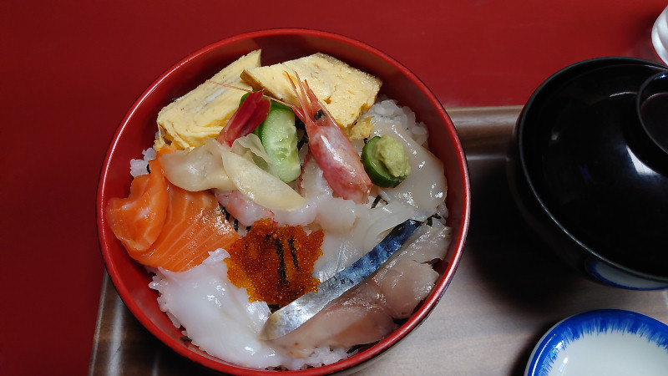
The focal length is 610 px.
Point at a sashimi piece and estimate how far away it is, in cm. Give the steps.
Pixel: (375, 299)
Edge pixels: (293, 354), (450, 237)
Span in pixels = sqrt((450 - 293)**2 + (354 - 237)**2) = 196 px
Physical span ~ 7.8 cm
Distance from the camera = focal length * physical span / span in pixels = 610 * 7.8 / 196 = 24.3 cm
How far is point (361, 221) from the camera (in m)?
0.255
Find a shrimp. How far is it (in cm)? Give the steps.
Pixel: (331, 145)
Edge pixels: (285, 72), (361, 202)
Span in pixels = sqrt((361 - 285)**2 + (202 - 72)**2) = 151 px
Physical span ~ 6.5 cm
Distance from the camera = focal length * physical span / span in pixels = 610 * 6.5 / 151 = 26.3 cm
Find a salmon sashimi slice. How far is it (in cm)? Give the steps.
Pixel: (168, 222)
Edge pixels: (108, 205), (235, 241)
Span in pixels = sqrt((235 - 108)**2 + (241 - 205)**2) = 132 px
Physical span ~ 5.4 cm
Distance from the camera = focal length * physical span / span in pixels = 610 * 5.4 / 132 = 25.0 cm
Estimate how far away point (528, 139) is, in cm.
24.9
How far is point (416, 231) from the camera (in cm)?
25.3
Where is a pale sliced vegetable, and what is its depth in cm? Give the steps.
Pixel: (260, 184)
Edge pixels: (222, 156), (300, 208)
Span in pixels = sqrt((300 - 222)**2 + (208 - 156)**2) = 94 px
Physical span ~ 3.8 cm
Distance from the camera = focal length * physical span / span in pixels = 610 * 3.8 / 94 = 24.7 cm
